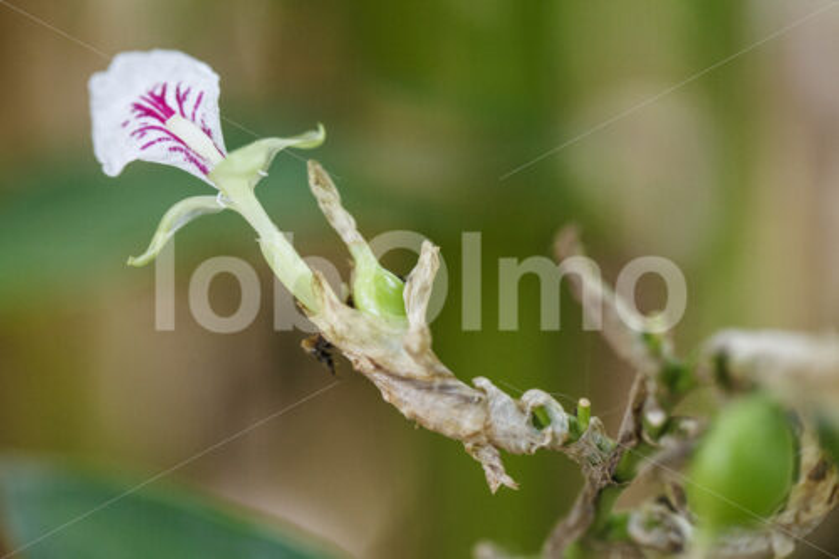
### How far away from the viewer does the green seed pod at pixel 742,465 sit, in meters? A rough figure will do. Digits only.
0.15

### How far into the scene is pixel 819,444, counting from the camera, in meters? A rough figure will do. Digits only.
0.16

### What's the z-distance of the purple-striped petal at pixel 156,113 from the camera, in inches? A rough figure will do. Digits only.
7

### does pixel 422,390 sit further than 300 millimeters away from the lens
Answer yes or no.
No.

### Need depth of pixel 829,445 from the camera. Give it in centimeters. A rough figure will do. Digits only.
16

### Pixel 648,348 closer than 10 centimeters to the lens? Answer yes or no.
No.

